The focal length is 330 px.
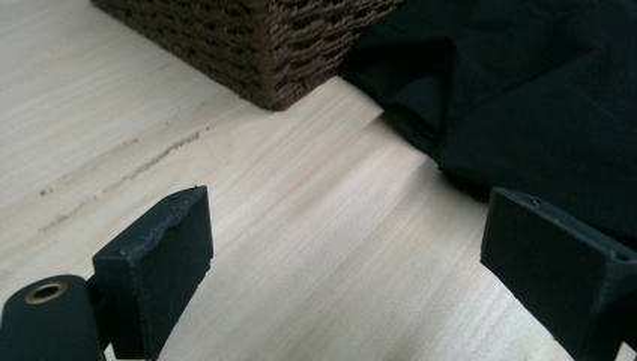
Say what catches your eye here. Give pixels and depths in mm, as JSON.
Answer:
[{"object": "cloth", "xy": [541, 97], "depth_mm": 153}]

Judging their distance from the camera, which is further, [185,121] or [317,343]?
[185,121]

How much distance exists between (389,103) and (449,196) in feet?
0.20

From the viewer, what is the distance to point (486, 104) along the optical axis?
0.538 feet

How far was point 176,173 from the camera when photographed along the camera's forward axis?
0.602ft

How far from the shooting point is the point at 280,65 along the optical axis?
191 mm

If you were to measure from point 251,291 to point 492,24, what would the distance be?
0.22m

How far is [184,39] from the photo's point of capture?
228 millimetres

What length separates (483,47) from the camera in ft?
0.69

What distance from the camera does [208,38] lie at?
0.671ft

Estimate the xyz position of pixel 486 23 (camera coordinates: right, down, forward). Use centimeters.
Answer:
(11.3, -10.6, 21.8)

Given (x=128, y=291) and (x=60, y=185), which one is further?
(x=60, y=185)

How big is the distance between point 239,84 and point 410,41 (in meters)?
0.11

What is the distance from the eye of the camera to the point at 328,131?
0.20 m

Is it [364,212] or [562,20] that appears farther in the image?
[562,20]

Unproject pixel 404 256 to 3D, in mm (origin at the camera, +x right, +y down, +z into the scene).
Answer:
(40, 35, 151)

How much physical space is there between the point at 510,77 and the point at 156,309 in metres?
0.21

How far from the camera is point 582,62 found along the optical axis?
16.1 cm
